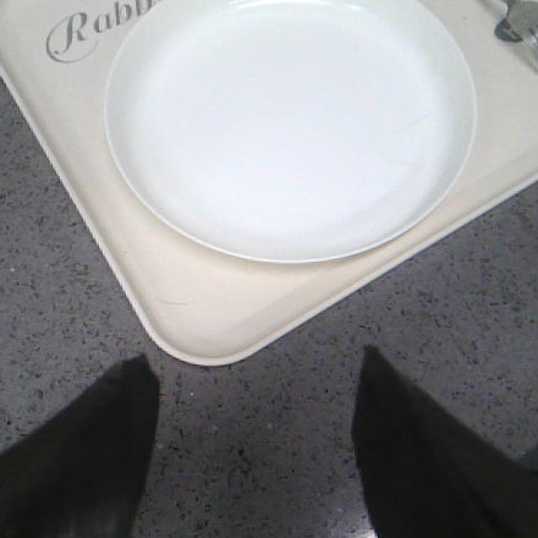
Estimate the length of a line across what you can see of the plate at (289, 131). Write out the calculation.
Real span ≈ 18.1 cm
Opposite edges: (106, 131), (473, 131)
Span in the image = 473 - 106 = 367 px
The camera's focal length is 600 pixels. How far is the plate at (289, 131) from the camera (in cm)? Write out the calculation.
Distance from the camera = focal length · real span / span in the image = 600 · 18.1 / 367 = 29.6 cm
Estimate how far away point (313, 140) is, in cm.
31.3
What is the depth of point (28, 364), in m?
0.270
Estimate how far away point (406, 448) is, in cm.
9.5
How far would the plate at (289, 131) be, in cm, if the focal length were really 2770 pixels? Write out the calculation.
Distance from the camera = focal length · real span / span in the image = 2770 · 18.1 / 367 = 136.6 cm
